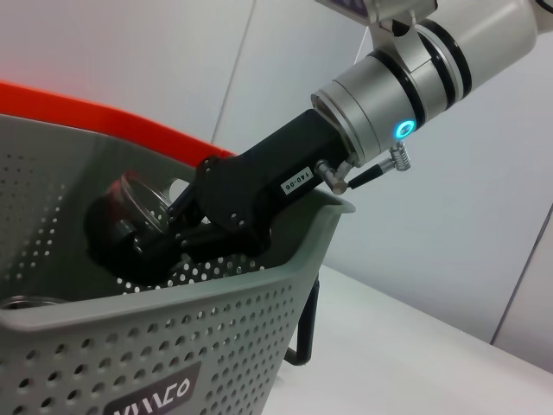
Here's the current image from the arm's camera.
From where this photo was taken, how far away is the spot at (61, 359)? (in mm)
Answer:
about 177 millimeters
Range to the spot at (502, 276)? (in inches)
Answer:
about 34.4 inches
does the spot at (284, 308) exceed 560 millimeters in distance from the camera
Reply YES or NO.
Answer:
NO
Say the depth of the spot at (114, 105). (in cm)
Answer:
about 48.7 centimeters
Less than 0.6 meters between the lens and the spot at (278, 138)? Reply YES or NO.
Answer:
YES
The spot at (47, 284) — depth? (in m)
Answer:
about 0.465 meters
